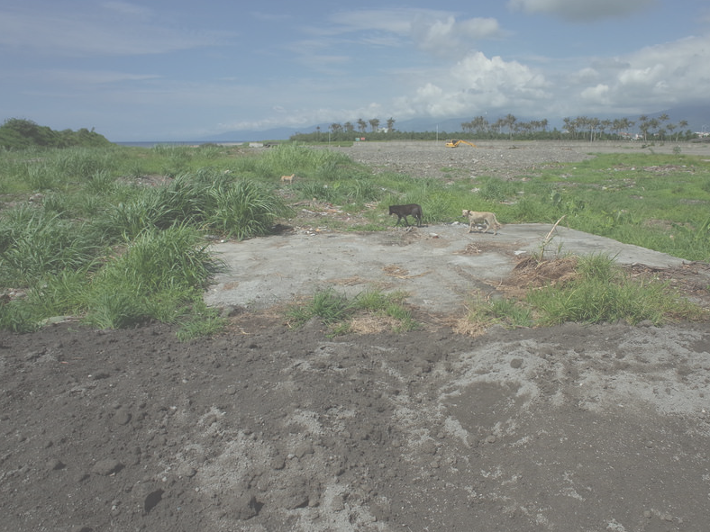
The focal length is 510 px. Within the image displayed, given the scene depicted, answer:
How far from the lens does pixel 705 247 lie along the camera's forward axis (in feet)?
23.7

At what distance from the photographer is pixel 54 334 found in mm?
4195

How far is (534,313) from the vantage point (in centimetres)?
456

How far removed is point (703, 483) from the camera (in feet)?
8.12

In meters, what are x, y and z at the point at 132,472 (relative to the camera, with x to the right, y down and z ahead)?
(-1.15, 1.07, 2.66)

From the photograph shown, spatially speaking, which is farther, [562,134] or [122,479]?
[562,134]

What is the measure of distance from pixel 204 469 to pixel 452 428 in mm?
1407

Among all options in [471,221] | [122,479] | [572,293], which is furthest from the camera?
[471,221]

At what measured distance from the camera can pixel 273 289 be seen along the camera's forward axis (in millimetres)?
5258

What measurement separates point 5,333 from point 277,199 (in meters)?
5.10

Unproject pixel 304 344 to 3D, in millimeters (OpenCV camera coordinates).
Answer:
(-395, 619, 4062)

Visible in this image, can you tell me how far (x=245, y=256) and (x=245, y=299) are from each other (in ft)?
5.08

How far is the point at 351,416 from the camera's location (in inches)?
122

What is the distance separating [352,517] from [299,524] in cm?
25

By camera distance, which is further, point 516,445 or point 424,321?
point 424,321

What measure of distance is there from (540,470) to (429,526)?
67 cm

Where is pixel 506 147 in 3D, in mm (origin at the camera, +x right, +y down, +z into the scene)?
(14731, -11539, 49937)

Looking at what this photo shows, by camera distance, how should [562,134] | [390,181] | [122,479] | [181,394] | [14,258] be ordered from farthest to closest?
[562,134] > [390,181] > [14,258] > [181,394] > [122,479]

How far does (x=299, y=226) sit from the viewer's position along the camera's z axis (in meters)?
8.46

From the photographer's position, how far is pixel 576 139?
209 feet

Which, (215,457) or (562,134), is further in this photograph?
(562,134)

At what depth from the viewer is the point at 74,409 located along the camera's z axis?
122 inches

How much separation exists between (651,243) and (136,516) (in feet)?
25.4
